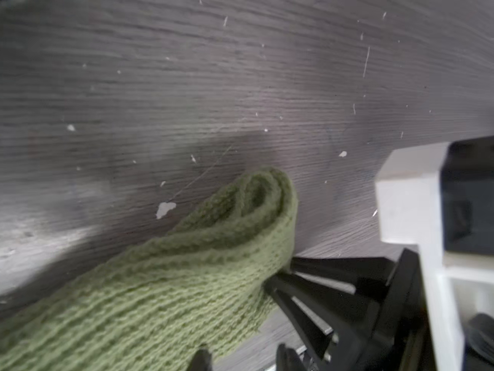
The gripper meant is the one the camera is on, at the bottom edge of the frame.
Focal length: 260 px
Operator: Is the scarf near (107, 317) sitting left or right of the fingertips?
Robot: Left
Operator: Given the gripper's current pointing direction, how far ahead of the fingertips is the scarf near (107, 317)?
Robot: 22 millimeters
